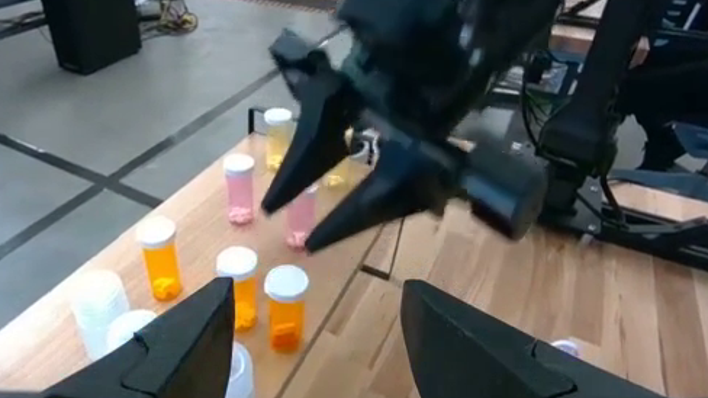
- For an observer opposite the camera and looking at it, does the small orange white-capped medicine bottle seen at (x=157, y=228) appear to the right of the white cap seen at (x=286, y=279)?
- yes
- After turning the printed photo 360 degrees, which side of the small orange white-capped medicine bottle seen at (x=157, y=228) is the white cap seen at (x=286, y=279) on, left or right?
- right
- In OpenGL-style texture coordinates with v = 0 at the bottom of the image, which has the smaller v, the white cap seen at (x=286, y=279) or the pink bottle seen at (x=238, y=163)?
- the white cap
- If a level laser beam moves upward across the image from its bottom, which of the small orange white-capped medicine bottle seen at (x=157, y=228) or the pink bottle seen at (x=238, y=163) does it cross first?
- the small orange white-capped medicine bottle
